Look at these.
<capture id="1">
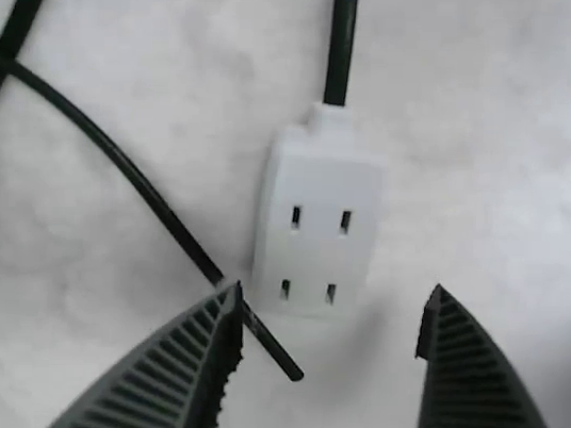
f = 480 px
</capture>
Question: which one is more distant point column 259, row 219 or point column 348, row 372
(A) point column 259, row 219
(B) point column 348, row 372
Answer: (B)

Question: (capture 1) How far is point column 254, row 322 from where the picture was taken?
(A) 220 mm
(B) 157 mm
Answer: (B)

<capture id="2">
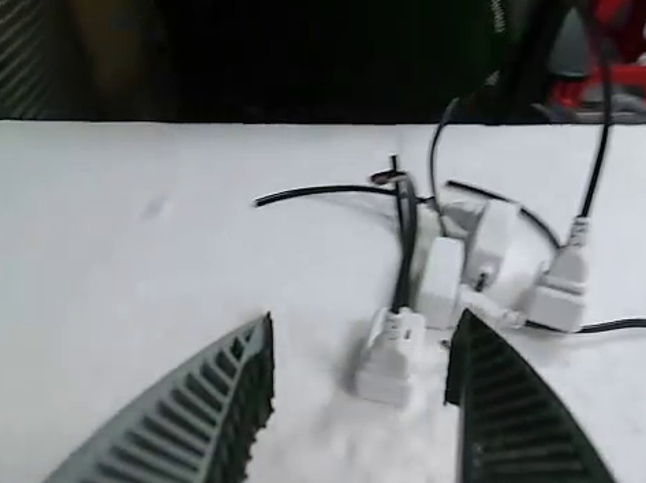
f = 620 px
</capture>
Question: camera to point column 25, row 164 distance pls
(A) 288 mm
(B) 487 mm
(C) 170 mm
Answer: (B)

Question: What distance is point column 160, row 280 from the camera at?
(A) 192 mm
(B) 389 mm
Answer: (B)

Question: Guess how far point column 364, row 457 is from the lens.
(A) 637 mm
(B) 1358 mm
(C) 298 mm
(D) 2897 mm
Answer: (C)

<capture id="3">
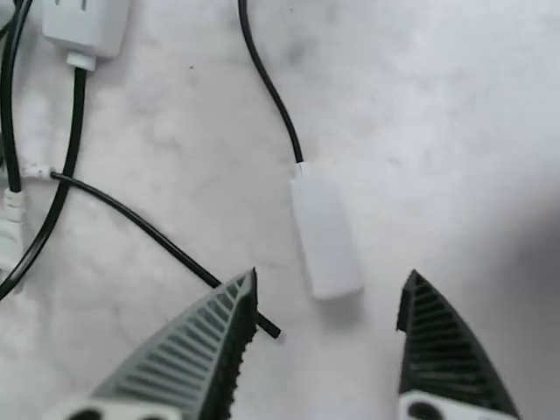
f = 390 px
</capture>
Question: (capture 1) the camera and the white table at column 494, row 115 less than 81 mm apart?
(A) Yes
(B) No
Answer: (B)

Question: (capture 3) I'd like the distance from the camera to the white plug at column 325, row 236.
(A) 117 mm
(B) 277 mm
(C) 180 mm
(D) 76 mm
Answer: (C)

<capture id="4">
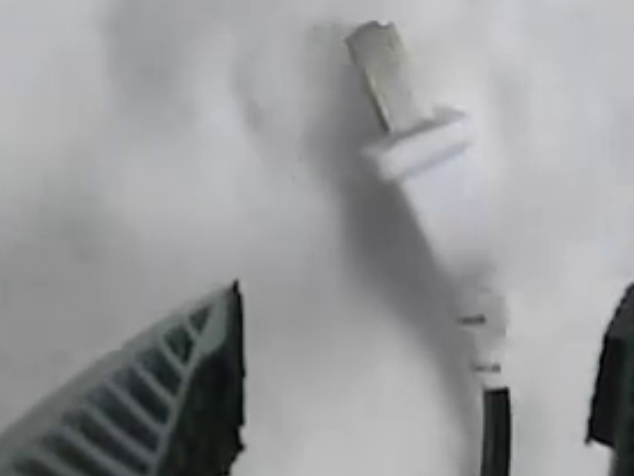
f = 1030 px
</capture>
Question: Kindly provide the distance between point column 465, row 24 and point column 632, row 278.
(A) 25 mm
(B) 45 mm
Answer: (B)

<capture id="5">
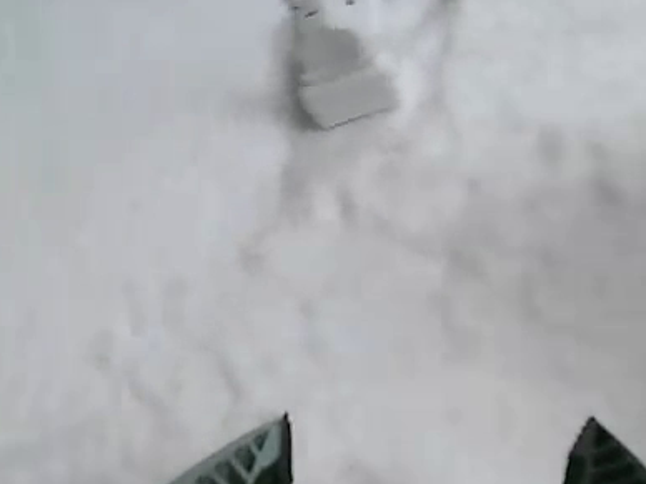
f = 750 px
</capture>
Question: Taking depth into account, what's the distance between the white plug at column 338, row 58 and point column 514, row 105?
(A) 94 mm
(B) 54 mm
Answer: (B)

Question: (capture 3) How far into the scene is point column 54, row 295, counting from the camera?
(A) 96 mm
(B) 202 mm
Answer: (B)

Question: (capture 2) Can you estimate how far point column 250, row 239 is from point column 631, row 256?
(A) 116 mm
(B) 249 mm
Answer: (B)

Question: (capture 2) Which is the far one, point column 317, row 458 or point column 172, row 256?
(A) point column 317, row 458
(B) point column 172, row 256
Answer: (B)

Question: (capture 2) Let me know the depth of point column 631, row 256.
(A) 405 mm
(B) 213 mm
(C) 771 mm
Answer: (A)

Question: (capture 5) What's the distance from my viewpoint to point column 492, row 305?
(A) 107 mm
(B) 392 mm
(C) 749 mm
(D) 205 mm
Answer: (D)

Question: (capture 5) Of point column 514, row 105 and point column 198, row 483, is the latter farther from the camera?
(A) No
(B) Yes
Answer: (A)

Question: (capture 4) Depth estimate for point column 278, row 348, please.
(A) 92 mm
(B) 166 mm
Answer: (B)

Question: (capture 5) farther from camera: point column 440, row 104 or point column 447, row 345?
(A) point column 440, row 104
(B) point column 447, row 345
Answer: (A)

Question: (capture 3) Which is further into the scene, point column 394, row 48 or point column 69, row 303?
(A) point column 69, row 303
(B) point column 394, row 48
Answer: (A)

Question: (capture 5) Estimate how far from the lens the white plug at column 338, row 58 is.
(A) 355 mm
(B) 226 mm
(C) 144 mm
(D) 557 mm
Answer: (B)

